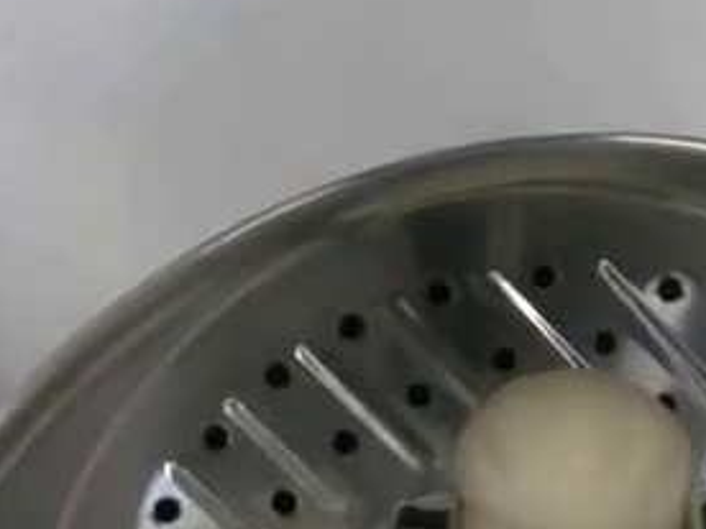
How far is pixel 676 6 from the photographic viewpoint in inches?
14.43

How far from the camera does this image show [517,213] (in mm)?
219

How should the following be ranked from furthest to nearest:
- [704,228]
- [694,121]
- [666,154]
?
[694,121] → [704,228] → [666,154]

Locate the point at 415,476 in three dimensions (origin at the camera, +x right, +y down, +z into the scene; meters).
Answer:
(0.017, 0.056, 0.224)

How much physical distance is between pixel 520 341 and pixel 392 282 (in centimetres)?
3.7

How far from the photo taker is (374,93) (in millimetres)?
376

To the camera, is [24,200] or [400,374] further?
[24,200]

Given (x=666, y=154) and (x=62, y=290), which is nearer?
(x=666, y=154)

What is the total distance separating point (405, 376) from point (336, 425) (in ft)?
0.072

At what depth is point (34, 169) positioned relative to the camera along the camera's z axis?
387 millimetres

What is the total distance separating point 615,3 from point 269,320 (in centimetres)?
23.7

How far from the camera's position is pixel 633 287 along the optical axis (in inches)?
8.59

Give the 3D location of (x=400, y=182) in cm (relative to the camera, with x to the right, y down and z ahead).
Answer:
(0.9, -1.5, 15.5)

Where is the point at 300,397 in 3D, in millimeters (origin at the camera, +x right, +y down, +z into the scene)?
(-13, 35, 227)

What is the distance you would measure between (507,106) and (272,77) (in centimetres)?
10.1

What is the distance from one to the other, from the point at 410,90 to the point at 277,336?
0.182m

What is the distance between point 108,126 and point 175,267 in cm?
24.6

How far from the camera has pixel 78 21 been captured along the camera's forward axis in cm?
38.6

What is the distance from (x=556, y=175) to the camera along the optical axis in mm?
160

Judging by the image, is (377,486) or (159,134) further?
(159,134)

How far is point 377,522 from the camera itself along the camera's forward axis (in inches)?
8.84

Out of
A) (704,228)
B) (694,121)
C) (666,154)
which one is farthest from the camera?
(694,121)

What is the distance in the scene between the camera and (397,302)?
0.734ft
